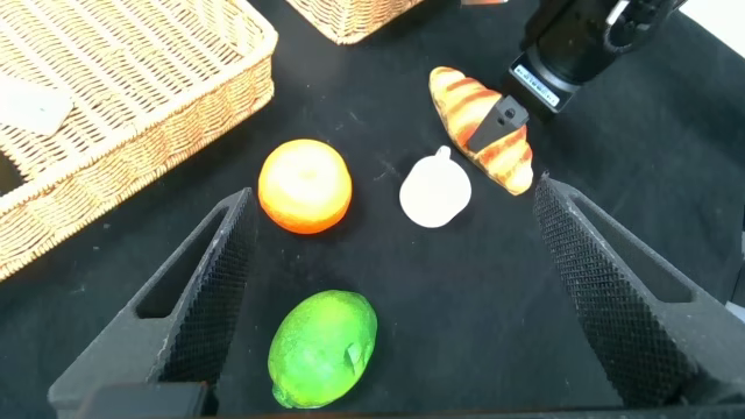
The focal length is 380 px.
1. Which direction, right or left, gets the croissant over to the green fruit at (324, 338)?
left
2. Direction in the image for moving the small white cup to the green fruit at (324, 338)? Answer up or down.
down
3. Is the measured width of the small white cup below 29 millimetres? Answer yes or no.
No.
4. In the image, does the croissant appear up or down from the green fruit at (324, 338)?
up
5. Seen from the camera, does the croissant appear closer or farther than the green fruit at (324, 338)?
farther
